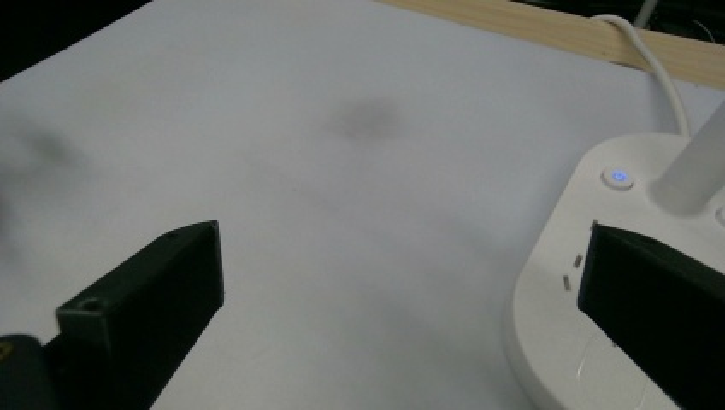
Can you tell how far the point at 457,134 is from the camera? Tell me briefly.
286 millimetres.
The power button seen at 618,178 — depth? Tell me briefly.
I'd say 208 millimetres.
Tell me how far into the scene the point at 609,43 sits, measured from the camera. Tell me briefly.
Somewhere near 332 millimetres.
